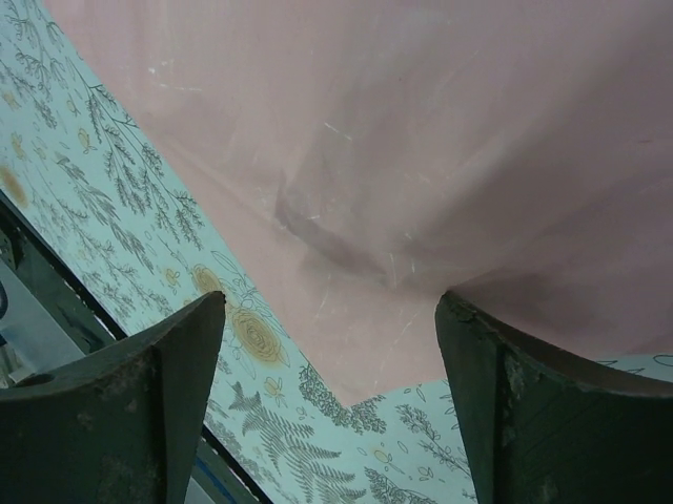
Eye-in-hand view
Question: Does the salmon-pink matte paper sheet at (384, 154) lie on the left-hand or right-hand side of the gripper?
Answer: Right.

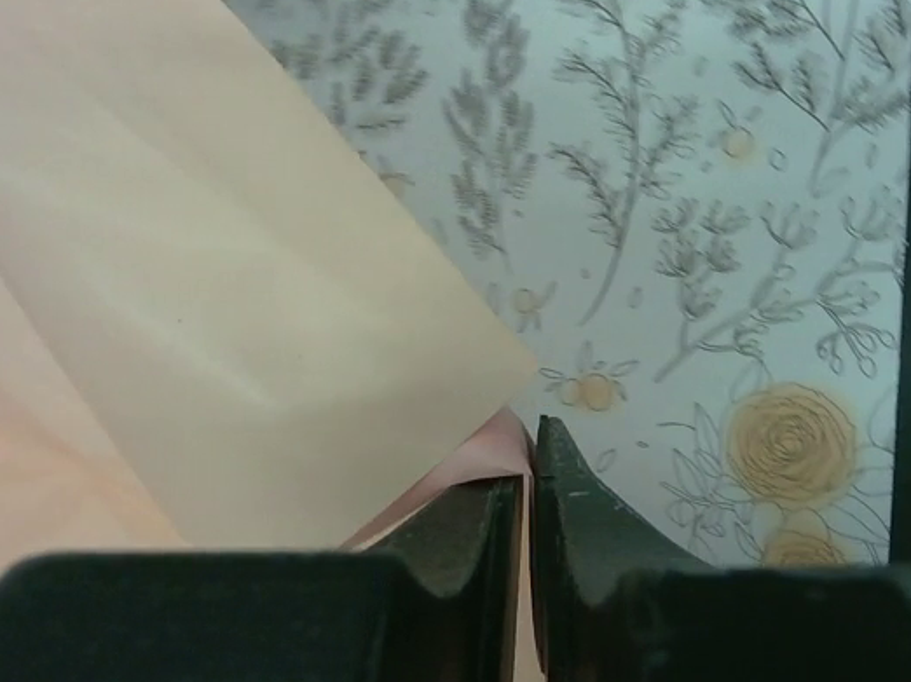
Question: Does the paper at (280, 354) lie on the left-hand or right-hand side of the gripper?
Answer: Left.

